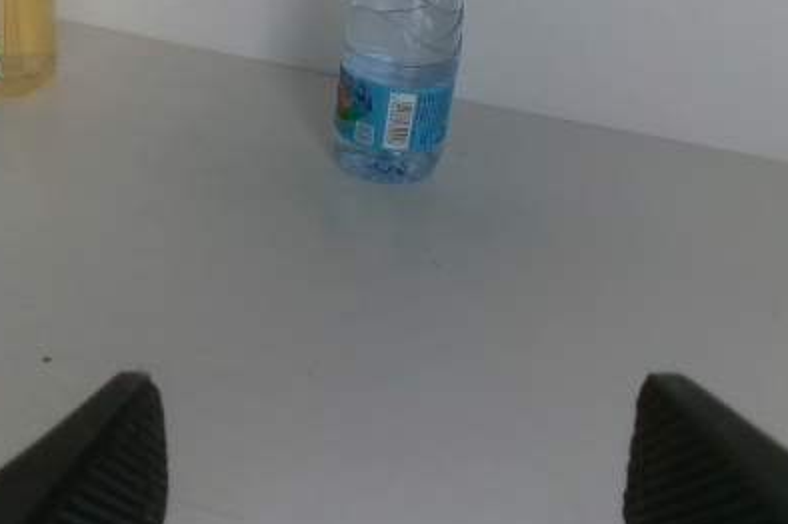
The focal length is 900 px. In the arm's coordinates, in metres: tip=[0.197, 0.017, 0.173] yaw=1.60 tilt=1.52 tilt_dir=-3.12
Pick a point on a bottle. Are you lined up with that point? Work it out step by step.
Bottle: at (403, 49)
Where the gripper would land if lowered vertically: below the image
Error right in the image ≈ 0.023 m
Error up in the image ≈ 0.378 m
Image right, in the arm's axes = (cos(yaw), sin(yaw)) = (cos(1.60), sin(1.60)) = (-0.029, 1.000)
Image up, in the arm's axes = (-sin(yaw), cos(yaw)) = (-1.000, -0.029)
Move = error right × image right + error up × image up = 0.023 × (-0.029, 1.000) + 0.378 × (-1.000, -0.029) = (-0.379, 0.012) m
Target = tip + move = (0.197, 0.017) + (-0.379, 0.012) = (-0.182, 0.029) m
Distance to move = √((-0.379)² + 0.012²) = 0.379 m
Lined up (within 0.02 m)? 0.379 ≥ 0.02, so no
